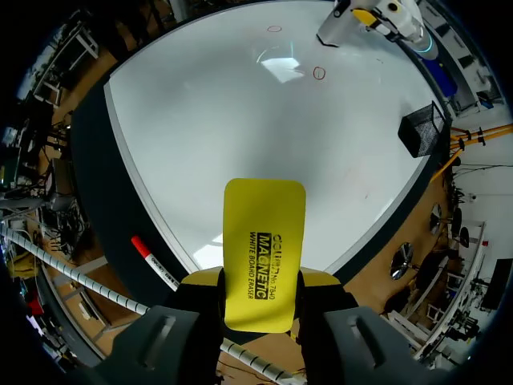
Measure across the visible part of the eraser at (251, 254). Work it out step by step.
Real size ≈ 4.5 cm
Edges: (222, 253), (301, 257)
Size in pixels = sqrt((301 - 222)^2 + (257 - 253)^2) = 79 px
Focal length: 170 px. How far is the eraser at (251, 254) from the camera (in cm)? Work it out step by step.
Distance = focal length * real size / size in pixels = 170 * 4.5 / 79 = 9.7 cm
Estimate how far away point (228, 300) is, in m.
0.09
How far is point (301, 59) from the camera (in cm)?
22.4
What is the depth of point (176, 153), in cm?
20.8
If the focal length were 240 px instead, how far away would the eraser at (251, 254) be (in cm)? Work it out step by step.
Distance = focal length * real size / size in pixels = 240 * 4.5 / 79 = 13.7 cm
